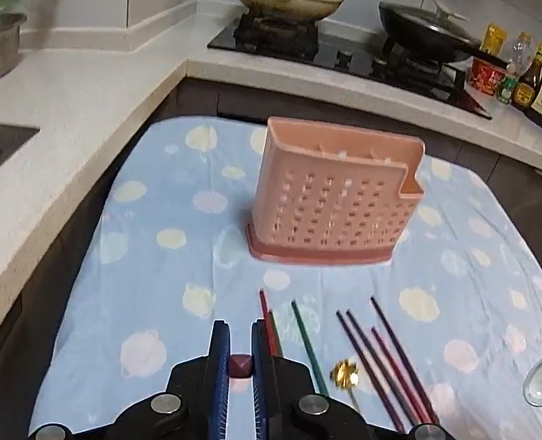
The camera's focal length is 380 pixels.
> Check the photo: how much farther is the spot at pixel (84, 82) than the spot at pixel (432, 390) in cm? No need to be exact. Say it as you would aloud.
Twenty-five centimetres.
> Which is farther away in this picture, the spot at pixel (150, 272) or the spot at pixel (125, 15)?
The spot at pixel (125, 15).
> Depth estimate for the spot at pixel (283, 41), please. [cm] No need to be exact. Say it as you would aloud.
Ninety-four centimetres.
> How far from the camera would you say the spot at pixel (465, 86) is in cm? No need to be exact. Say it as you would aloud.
One hundred ten centimetres.
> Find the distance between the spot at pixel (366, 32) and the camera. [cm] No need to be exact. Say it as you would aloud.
One hundred eighteen centimetres.
